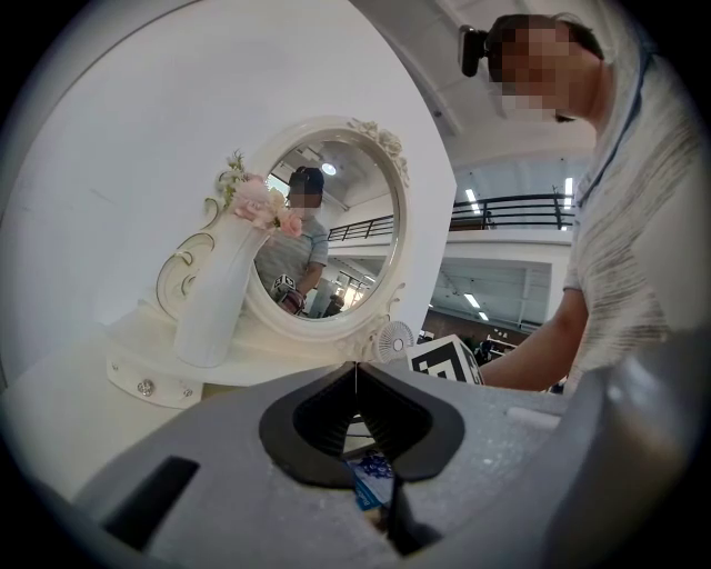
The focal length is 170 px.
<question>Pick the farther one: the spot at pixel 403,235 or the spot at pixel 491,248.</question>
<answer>spot at pixel 491,248</answer>
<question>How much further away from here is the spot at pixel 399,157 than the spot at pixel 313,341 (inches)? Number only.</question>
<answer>3.4</answer>
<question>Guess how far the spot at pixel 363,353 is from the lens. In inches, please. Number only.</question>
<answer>19.6</answer>
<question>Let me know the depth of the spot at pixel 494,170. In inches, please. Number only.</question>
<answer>110.8</answer>
